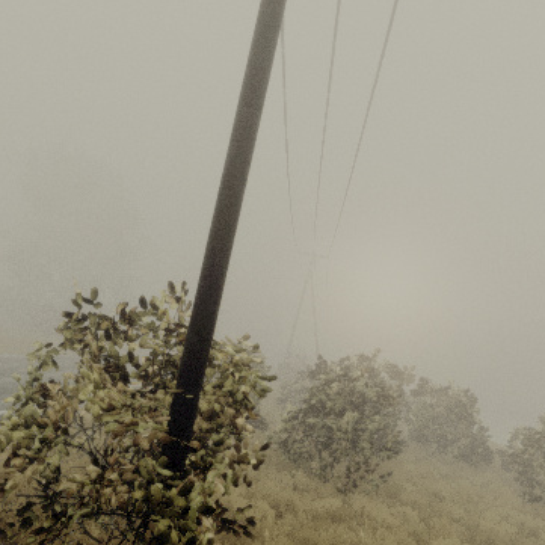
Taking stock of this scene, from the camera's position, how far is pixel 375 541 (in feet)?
25.4

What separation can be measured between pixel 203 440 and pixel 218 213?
2439 mm

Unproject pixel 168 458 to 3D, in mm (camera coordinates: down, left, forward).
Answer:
(1843, 1033, 4477)

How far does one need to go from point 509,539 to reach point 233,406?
7656 mm

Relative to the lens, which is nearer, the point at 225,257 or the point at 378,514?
the point at 225,257

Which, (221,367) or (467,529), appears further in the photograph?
(467,529)

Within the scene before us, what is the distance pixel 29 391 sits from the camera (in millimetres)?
5266

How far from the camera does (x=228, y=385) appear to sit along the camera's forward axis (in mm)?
5225

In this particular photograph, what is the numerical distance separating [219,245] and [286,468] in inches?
332

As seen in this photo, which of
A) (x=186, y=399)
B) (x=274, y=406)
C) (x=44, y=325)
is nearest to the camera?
(x=186, y=399)

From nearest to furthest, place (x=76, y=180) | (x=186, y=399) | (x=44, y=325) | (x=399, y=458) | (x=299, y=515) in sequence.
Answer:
(x=186, y=399) < (x=299, y=515) < (x=399, y=458) < (x=44, y=325) < (x=76, y=180)

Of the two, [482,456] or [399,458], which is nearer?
[399,458]

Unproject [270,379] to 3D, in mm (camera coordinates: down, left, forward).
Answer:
(1243, 25, 5418)

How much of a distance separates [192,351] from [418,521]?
24.9 ft

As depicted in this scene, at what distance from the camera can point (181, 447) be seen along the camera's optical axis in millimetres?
4517

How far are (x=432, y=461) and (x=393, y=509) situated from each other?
238 inches
